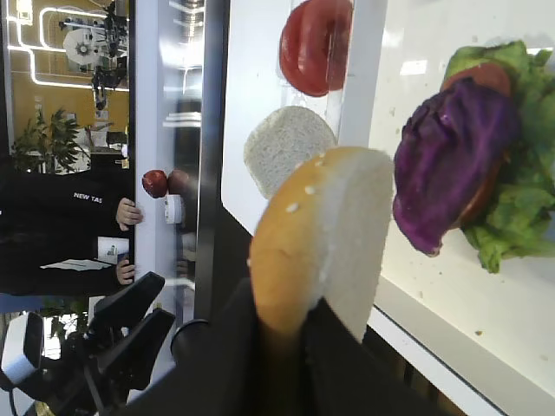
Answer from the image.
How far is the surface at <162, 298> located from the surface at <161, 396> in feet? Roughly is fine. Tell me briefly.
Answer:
Approximately 6 feet.
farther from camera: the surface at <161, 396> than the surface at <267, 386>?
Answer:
No
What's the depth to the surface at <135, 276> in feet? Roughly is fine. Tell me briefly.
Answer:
It's roughly 5 feet from the lens.
